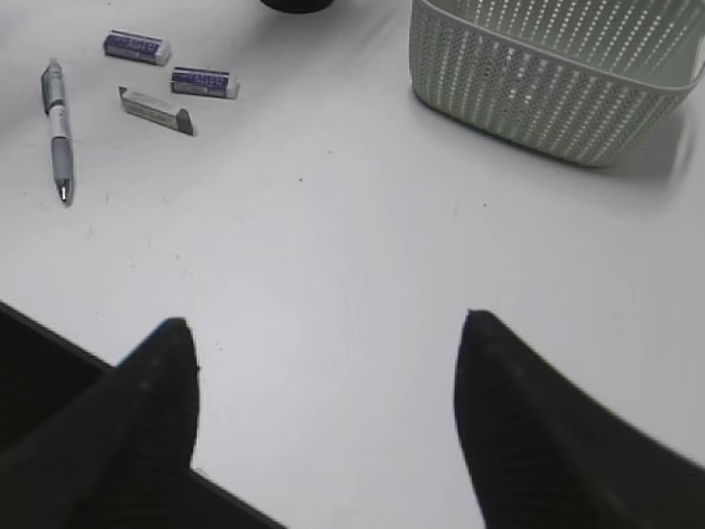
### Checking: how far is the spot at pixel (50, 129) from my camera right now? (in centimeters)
44.0 cm.

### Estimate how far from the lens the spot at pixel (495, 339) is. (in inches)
Maybe 4.2 in.

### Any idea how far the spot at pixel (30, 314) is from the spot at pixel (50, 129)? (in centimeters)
Around 14.9 cm, point to point.

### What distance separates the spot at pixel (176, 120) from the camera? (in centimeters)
About 44.9 cm.

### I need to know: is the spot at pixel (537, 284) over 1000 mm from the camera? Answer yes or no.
No

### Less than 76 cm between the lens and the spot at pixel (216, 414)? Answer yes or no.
Yes

